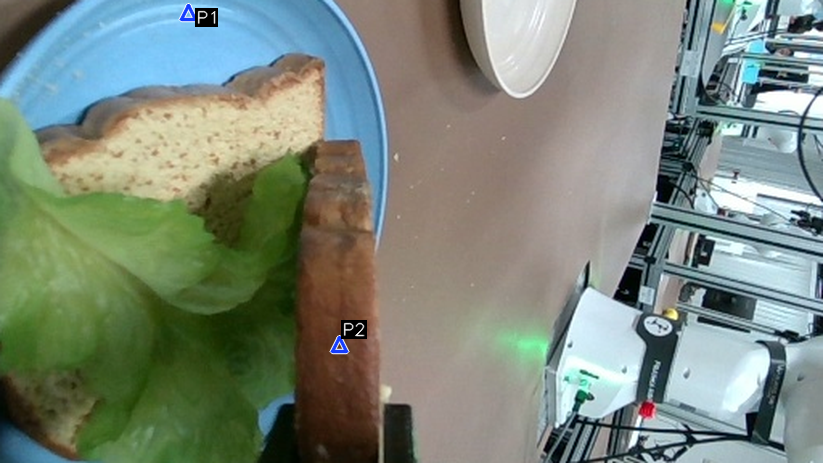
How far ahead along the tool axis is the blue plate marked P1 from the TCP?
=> The axial distance from the jaws to the blue plate marked P1 is 64 mm.
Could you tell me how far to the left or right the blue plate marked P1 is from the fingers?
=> The side offset from the fingertips to the blue plate marked P1 works out to 58 mm left.
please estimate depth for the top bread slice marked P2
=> Along the camera's viewing axis, the top bread slice marked P2 is 132 mm out.
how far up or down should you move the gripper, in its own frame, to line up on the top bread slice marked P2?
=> In the tool frame, the up-or-down offset from the tool line to the top bread slice marked P2 is 35 mm up.
